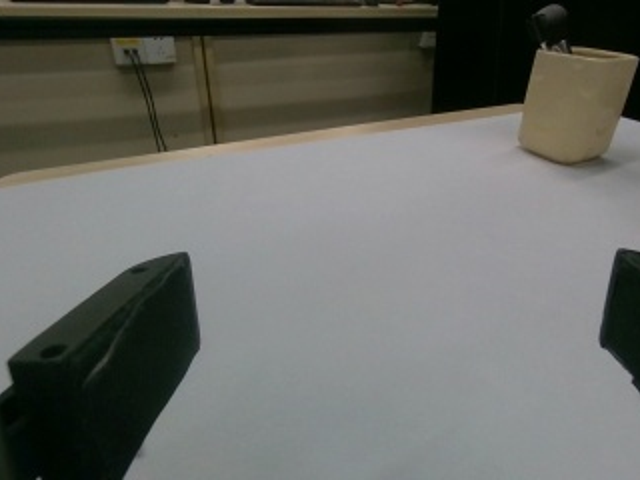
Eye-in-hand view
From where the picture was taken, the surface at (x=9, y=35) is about 903 mm away.
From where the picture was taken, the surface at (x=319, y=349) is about 227 mm away.
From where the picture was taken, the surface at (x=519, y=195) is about 384 mm away.
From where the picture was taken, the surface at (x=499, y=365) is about 214 mm away.
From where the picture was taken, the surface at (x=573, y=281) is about 274 mm away.
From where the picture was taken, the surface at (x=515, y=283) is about 272 mm away.
